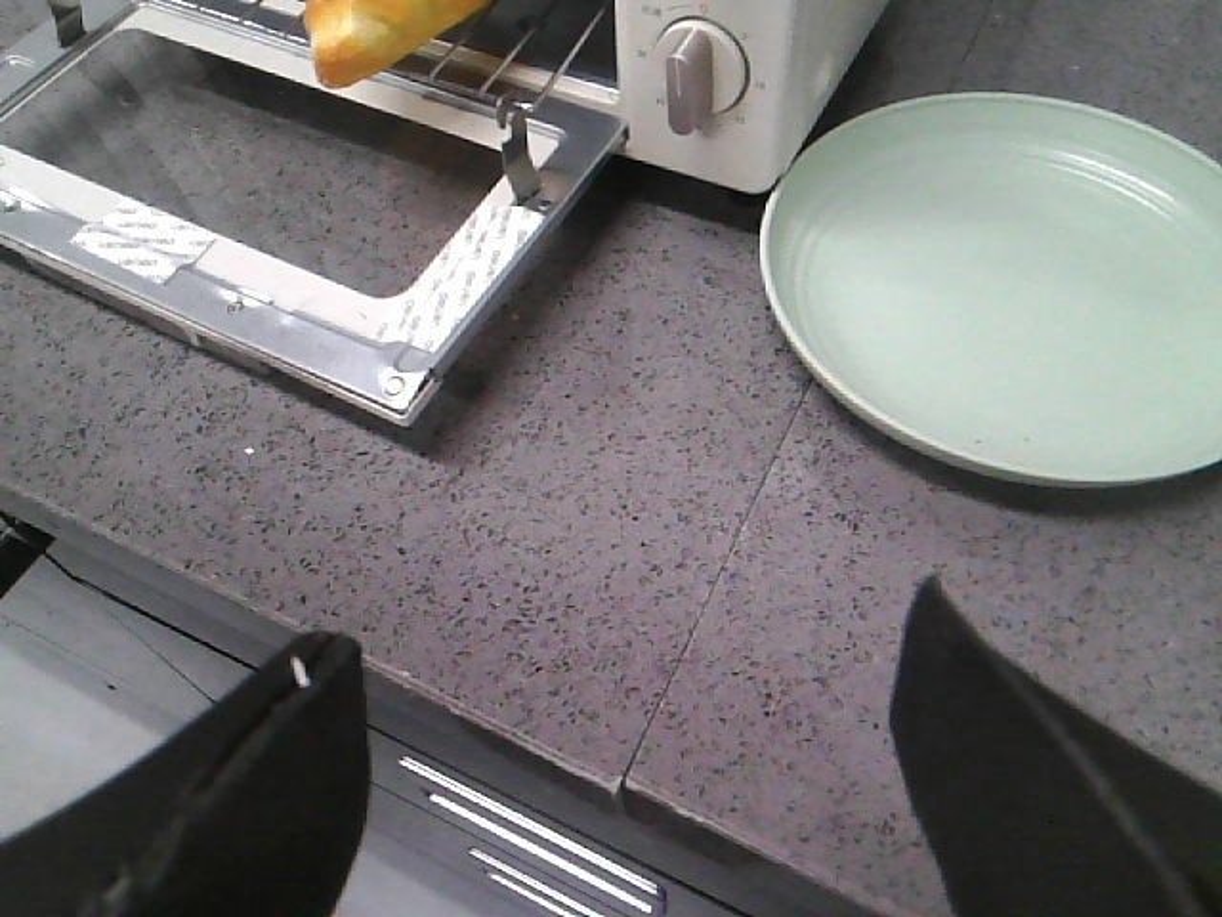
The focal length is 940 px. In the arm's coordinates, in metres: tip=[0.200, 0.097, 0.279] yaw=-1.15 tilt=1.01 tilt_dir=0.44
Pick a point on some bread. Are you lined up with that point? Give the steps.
Bread: pixel (358, 37)
Spot straight below the gripper: below the picture
Offset right in the picture ≈ -0.091 m
Offset up in the picture ≈ 0.272 m
Picture right, in the arm's axes = (cos(yaw), sin(yaw)) = (cos(-1.15), sin(-1.15)) = (0.408, -0.913)
Picture up, in the arm's axes = (-sin(yaw), cos(yaw)) = (0.913, 0.408)
Move = offset right * picture right + offset up * picture up = -0.091 * (0.408, -0.913) + 0.272 * (0.913, 0.408) = (0.211, 0.194) m
New position = tip + move = (0.200, 0.097) + (0.211, 0.194) = (0.411, 0.291) m
Distance to move = sqrt(0.211^2 + 0.194^2) = 0.287 m
Lined up (within 0.02 m)? 0.287 >= 0.02, so no
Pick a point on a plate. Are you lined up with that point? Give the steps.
Plate: pixel (995, 262)
Spot straight below the gripper: below the picture
Offset right in the picture ≈ 0.147 m
Offset up in the picture ≈ 0.238 m
Picture right, in the arm's axes = (cos(yaw), sin(yaw)) = (cos(-1.15), sin(-1.15)) = (0.408, -0.913)
Picture up, in the arm's axes = (-sin(yaw), cos(yaw)) = (0.913, 0.408)
Move = offset right * picture right + offset up * picture up = 0.147 * (0.408, -0.913) + 0.238 * (0.913, 0.408) = (0.277, -0.037) m
New position = tip + move = (0.200, 0.097) + (0.277, -0.037) = (0.477, 0.060) m
Distance to move = sqrt(0.277^2 + (-0.037)^2) = 0.279 m
Lined up (within 0.02 m)? 0.279 >= 0.02, so no
